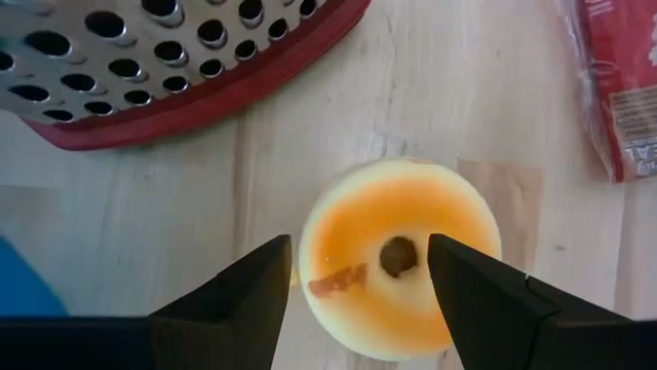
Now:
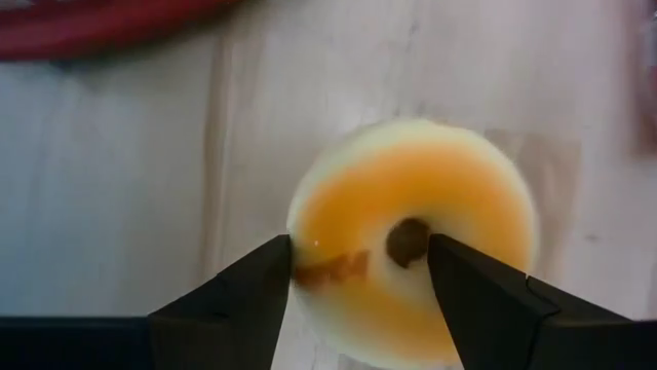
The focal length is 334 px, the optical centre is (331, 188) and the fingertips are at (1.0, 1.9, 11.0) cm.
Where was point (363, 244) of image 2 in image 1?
[362, 258]
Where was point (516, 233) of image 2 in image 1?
[483, 245]
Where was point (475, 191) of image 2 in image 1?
[446, 214]
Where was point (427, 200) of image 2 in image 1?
[410, 221]
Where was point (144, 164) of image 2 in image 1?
[185, 210]
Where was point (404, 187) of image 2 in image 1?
[389, 213]
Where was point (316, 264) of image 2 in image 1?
[326, 276]
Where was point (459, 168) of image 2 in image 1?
[431, 196]
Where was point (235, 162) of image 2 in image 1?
[256, 203]
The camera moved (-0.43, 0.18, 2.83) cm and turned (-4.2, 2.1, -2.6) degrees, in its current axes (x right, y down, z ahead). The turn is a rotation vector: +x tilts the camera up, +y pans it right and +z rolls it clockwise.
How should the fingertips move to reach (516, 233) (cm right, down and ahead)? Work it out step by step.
Same point in image 1: (483, 245)
Lens distortion: small
Without the rotation = (483, 245) rotated by (4.2, -2.1, 2.6) degrees = (465, 226)
Shift in x = 465 - 516 = -51 px
Pixels from centre = 465 - 331 = 134 px
Depth = (focal length * move right - pixels from centre * move ahead) / shift = (334 * (-0.43) - 134 * 2.83) / (-51) = (-143.62 - 379.22) / (-51) = -522.84 / (-51) = 10.3 cm
Right of the camera = (x - centre x) * depth / focal length = (516 - 331) * 10.3 / 334 = 5.7 cm
Down from the camera = (y - centre y) * depth / focal length = (233 - 188) * 10.3 / 334 = 1.4 cm
From the fingertips = (right, down, depth) - fingertips = (5.7, 1.4, 10.3) - (1.0, 1.9, 11.0) = (4.7, -0.5, -0.7) cm
Would closing now pinch that exact spot? maybe
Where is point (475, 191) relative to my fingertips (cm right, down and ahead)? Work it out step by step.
Same point in image 1: (446, 214)
Lens distortion: small
Without the rotation = (446, 214) rotated by (4.2, -2.1, 2.6) degrees = (431, 194)
Shift in x = 431 - 475 = -44 px
Pixels from centre = 431 - 331 = 100 px
Depth = (focal length * move right - pixels from centre * move ahead) / shift = (334 * (-0.43) - 100 * 2.83) / (-44) = (-143.62 - 283) / (-44) = -426.62 / (-44) = 9.7 cm
Right of the camera = (x - centre x) * depth / focal length = (475 - 331) * 9.7 / 334 = 4.2 cm
Down from the camera = (y - centre y) * depth / focal length = (191 - 188) * 9.7 / 334 = 0.1 cm
From the fingertips = (right, down, depth) - fingertips = (4.2, 0.1, 9.7) - (1.0, 1.9, 11.0) = (3.2, -1.8, -1.3) cm
Would closing now pinch that exact spot? no
